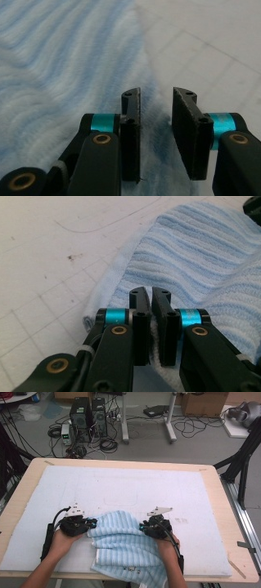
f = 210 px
Query: What depth does the camera see the point at x=1, y=114 at?
a. 241 millimeters
b. 104 millimeters
c. 158 millimeters
Result: b
Query: Is the point at x=7, y=95 or is the point at x=93, y=132 the farther one from the camera?
a. the point at x=93, y=132
b. the point at x=7, y=95
Result: b
Query: how far apart the point at x=200, y=101 and the point at x=31, y=63
a. 51 millimeters
b. 104 millimeters
c. 212 millimeters
Result: b
Query: does the point at x=115, y=29 sit closer to the lens than the towel at x=29, y=70 does
a. No
b. Yes
Result: a
Query: I'd like to know the distance between the point at x=147, y=183 and the towel at x=29, y=70.
a. 52 millimeters
b. 94 millimeters
c. 170 millimeters
d. 29 millimeters
Result: b
Query: Need depth of the point at x=147, y=183 from the camera.
a. 204 millimeters
b. 100 millimeters
c. 49 millimeters
d. 24 millimeters
Result: b
Query: Checking: how far is the point at x=31, y=63 from my camera right now?
a. 365 millimeters
b. 130 millimeters
c. 77 millimeters
d. 218 millimeters
Result: b
